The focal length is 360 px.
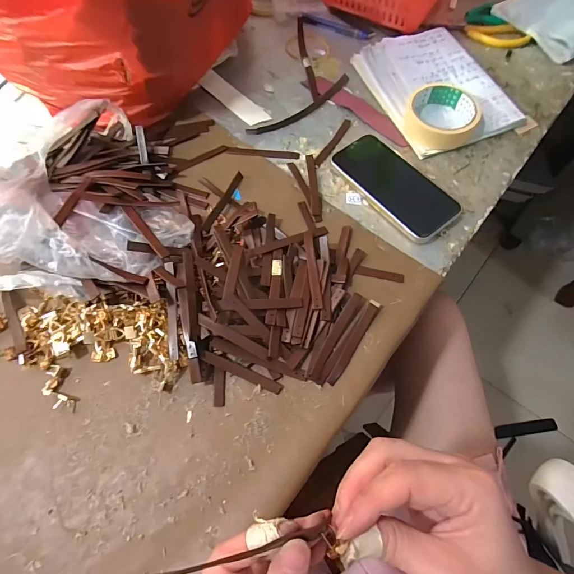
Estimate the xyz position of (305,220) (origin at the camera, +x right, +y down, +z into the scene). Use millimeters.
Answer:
(21, -78, 417)

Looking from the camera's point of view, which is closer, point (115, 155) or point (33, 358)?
point (33, 358)

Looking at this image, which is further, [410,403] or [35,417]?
[410,403]

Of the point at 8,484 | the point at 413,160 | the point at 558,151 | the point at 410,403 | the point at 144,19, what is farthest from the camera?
the point at 558,151

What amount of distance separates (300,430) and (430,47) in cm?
57.1

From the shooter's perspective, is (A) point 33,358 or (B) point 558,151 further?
(B) point 558,151

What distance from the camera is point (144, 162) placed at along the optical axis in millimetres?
430

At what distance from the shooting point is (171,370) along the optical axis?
1.089 ft

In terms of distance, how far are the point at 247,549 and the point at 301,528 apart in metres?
0.030

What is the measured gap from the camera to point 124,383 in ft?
1.114

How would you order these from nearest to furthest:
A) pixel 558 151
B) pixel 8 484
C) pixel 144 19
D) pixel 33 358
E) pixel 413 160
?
pixel 8 484, pixel 33 358, pixel 144 19, pixel 413 160, pixel 558 151

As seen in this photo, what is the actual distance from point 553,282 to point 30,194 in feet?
4.508

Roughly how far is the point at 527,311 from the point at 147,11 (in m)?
1.253

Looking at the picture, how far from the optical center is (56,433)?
1.050 ft

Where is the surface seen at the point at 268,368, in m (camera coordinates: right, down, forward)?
(-0.017, 0.078, 0.342)

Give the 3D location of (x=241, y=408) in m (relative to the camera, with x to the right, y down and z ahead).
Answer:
(-0.041, 0.112, 0.329)

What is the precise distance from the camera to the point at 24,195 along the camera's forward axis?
31.8cm

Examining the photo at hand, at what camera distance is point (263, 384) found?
1.103 ft

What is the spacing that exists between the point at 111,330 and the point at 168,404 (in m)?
0.094

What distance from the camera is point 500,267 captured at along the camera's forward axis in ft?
3.968

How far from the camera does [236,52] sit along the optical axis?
55.3 cm

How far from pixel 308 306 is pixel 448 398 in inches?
11.02

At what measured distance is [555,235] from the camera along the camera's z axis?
3.998ft
